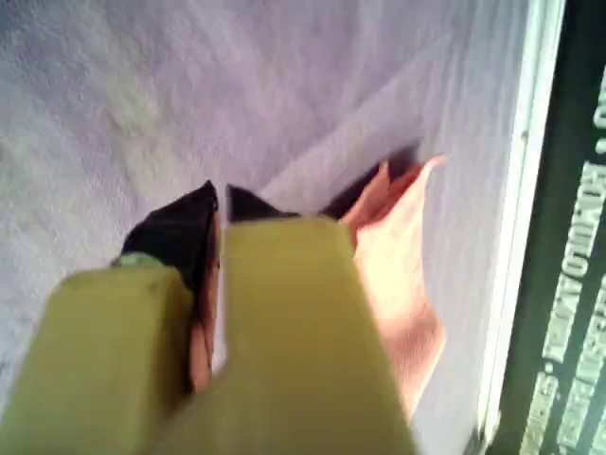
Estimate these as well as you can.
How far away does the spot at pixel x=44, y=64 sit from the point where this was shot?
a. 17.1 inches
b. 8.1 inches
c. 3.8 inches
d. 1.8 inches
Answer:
c.
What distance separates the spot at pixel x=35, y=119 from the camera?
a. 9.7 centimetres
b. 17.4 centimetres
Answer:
a.
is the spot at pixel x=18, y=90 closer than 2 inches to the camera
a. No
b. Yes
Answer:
a.
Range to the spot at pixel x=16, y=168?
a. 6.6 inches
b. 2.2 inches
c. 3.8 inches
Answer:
c.
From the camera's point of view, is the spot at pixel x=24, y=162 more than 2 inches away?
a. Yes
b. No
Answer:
a.
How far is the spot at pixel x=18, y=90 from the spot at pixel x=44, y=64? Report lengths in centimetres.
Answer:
0.7 centimetres
